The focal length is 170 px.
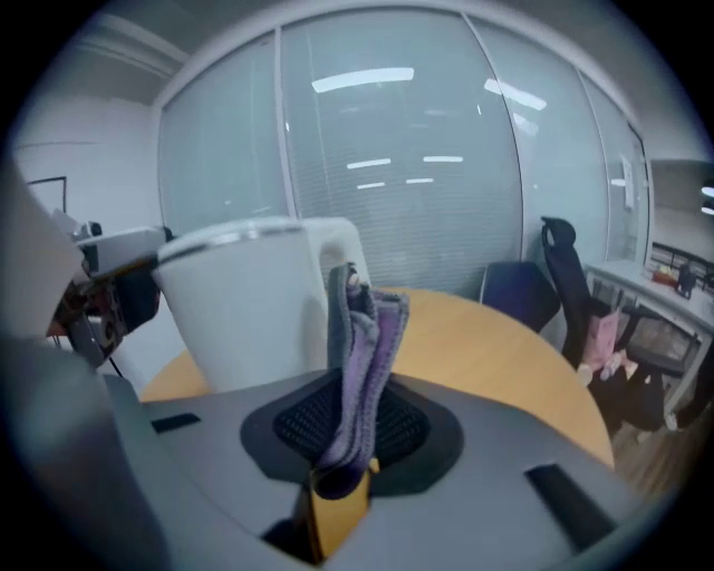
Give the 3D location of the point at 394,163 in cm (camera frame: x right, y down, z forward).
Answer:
(14.5, -49.5, 59.2)

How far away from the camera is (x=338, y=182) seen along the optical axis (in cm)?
63.7

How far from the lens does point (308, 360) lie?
0.13 m

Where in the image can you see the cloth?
[359,350]

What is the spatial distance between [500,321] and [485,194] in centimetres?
57.3

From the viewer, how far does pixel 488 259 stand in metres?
0.68

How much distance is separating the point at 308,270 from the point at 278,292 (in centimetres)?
3.0

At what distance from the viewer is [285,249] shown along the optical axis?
11.1 cm

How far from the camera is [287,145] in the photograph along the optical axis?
0.59m

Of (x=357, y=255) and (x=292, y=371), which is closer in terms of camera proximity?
(x=292, y=371)

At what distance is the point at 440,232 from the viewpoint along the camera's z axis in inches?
26.29

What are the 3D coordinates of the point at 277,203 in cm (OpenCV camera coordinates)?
(-37.1, -37.0, 68.1)

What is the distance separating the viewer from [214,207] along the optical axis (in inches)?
27.55

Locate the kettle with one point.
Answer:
(241, 306)

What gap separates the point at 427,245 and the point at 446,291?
24.1 centimetres

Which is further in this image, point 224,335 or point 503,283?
point 503,283

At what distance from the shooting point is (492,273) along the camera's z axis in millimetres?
632

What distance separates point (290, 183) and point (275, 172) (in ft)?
0.34

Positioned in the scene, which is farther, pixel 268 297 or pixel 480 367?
pixel 480 367
